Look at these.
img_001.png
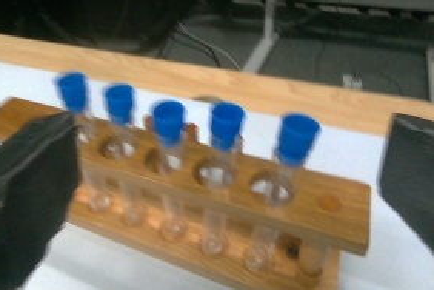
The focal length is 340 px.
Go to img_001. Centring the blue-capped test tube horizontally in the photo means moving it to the right.
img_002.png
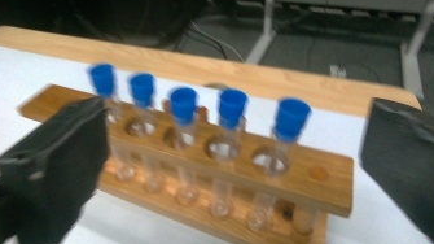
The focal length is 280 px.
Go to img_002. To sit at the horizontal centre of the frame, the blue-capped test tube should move right.
